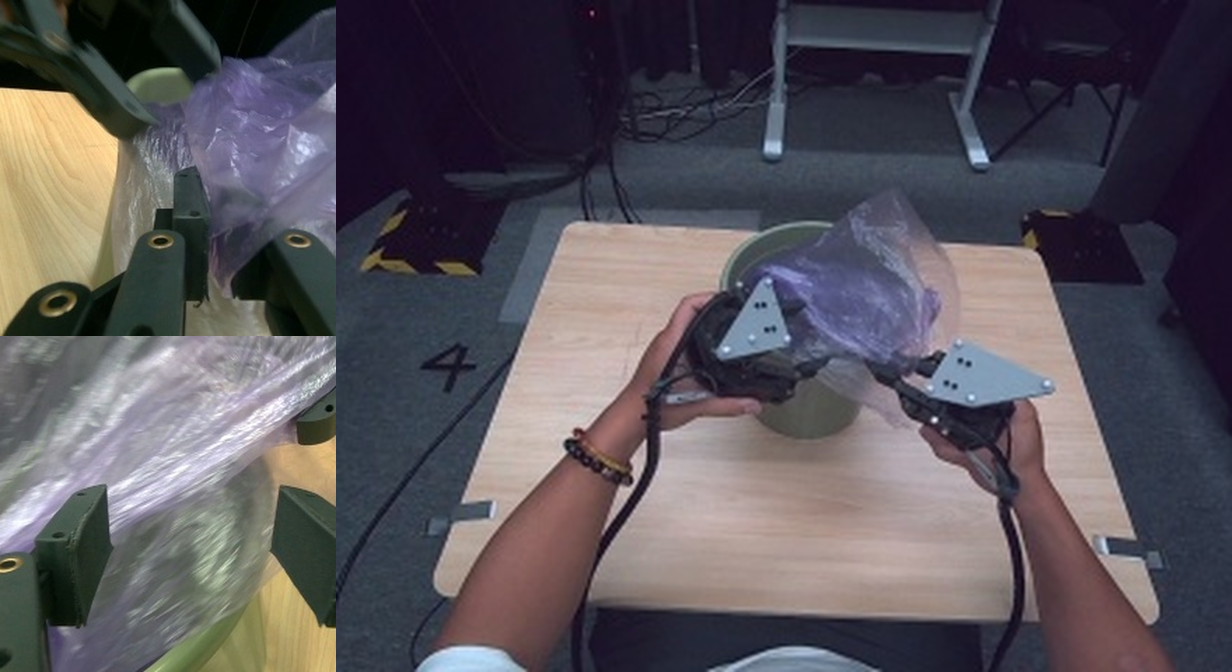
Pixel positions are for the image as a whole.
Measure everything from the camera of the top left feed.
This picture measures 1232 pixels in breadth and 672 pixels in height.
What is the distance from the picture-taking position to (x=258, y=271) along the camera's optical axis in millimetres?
74

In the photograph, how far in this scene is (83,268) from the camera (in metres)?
0.307

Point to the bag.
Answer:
(280, 132)

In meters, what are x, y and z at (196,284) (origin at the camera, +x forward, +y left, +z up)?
(0.074, -0.007, -0.029)

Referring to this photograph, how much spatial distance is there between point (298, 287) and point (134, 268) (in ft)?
0.101

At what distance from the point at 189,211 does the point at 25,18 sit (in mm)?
96

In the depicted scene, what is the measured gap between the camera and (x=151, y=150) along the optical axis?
0.459 ft

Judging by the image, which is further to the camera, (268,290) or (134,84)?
(134,84)

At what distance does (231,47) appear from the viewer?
4.862 ft

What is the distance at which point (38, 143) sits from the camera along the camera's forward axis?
0.426 metres

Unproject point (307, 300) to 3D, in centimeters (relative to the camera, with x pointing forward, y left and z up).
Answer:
(5.0, -2.4, -2.3)

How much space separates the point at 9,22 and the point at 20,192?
0.272 meters

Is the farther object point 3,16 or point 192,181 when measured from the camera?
point 3,16

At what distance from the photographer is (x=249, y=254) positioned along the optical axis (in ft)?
0.243

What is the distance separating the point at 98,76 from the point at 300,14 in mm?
1535

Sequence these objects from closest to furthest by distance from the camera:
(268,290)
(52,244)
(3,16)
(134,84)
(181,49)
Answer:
(268,290) → (3,16) → (181,49) → (134,84) → (52,244)

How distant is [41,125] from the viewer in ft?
1.504

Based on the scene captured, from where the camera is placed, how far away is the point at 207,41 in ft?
0.519
